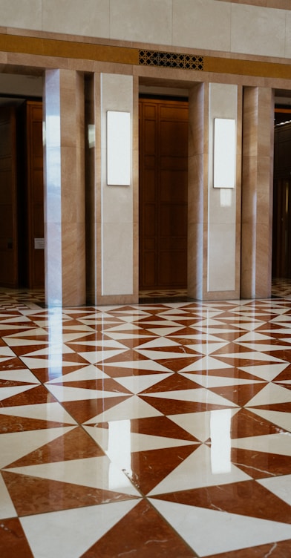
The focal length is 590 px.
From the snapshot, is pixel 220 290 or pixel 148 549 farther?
pixel 220 290

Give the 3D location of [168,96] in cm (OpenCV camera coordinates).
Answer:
(43, -344, 1116)

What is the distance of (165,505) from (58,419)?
1.12 meters

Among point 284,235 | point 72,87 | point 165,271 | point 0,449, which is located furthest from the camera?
point 284,235

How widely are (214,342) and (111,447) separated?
9.24 feet

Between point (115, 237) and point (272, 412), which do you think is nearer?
point (272, 412)

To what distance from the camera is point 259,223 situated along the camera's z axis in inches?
360

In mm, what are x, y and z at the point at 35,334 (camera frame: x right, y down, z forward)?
(-1076, 540, 5777)

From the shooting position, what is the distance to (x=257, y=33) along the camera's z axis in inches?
346

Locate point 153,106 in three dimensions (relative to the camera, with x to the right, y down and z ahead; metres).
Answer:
(0.15, -3.24, 11.10)

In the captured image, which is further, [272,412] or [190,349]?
[190,349]

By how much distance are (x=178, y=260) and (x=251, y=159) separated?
297 centimetres

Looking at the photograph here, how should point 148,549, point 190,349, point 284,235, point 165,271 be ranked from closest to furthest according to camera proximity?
point 148,549, point 190,349, point 165,271, point 284,235

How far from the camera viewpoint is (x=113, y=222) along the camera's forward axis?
8.34m

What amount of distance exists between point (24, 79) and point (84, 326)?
5147mm

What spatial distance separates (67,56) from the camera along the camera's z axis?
7.88 metres

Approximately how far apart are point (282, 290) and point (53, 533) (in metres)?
9.47

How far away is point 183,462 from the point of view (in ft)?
8.02

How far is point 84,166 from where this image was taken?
8.38 metres

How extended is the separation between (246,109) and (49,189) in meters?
3.34

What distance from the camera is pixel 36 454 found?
2.54 meters

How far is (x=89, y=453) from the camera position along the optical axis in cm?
255

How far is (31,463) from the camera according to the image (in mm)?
2439
